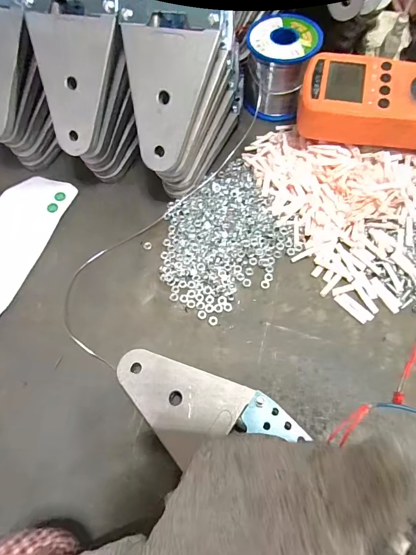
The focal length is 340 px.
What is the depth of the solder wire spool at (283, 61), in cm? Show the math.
Edge pixels: (283, 12), (284, 123)
Physical size ≈ 10.8 cm
Apparent size = √((284 − 283)² + (123 − 12)²) = 111 px
Distance from the camera = focal length × physical size ÷ apparent size = 340 × 10.8 ÷ 111 = 33.1 cm
